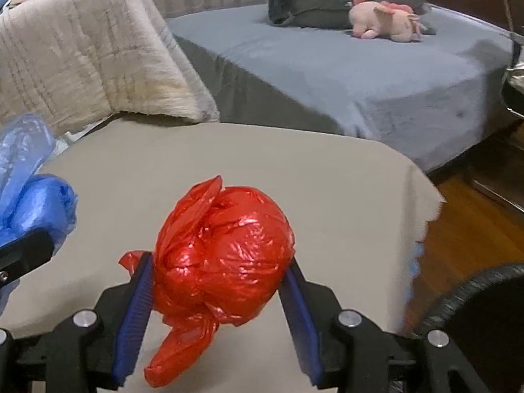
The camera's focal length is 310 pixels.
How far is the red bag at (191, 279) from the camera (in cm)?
11.9
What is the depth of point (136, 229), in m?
0.356
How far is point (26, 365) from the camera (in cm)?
5.9
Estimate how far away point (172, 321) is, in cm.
11.9
